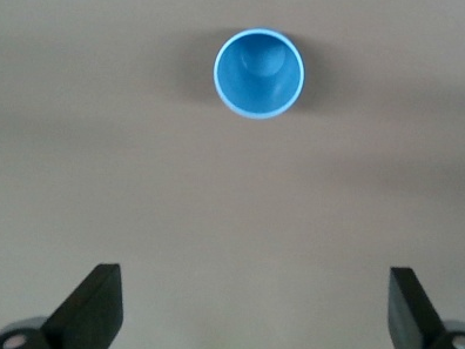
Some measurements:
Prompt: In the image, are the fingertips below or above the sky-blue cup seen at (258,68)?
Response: below

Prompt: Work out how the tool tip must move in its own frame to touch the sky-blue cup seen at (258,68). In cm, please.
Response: left 2.0 cm, then up 6.8 cm, then forward 35.0 cm

